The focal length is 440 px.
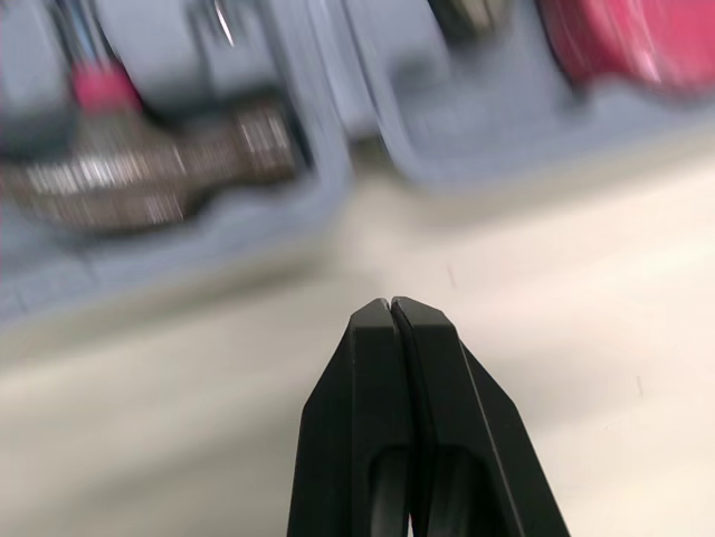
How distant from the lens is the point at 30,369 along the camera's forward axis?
0.352 ft

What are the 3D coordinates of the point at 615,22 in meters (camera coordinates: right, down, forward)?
(0.059, -0.057, 0.100)

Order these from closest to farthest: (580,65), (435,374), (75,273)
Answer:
1. (435,374)
2. (75,273)
3. (580,65)

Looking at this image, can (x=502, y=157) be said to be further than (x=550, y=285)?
No

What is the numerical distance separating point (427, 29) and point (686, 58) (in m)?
0.060

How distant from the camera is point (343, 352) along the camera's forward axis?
7.8cm

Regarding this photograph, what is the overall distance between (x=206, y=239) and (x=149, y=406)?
0.050 meters

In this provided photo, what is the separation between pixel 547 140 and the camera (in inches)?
4.00

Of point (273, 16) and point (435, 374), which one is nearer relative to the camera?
point (435, 374)

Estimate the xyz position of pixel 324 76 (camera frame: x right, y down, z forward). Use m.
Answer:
(-0.008, -0.042, 0.095)

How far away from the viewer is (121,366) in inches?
4.33

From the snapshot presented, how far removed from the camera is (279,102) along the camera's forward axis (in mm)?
99

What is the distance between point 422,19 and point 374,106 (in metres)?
0.024

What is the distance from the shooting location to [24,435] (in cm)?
10.7

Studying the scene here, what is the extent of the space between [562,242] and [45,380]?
0.462ft

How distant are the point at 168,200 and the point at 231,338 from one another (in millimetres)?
39

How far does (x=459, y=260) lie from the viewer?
0.119m

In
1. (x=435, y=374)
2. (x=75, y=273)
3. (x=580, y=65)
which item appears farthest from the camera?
(x=580, y=65)

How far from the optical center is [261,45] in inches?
3.97

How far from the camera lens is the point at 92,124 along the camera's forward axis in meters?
0.092

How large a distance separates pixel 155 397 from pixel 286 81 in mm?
84

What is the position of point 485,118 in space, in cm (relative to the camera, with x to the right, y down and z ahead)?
(3.3, -4.0, 11.4)
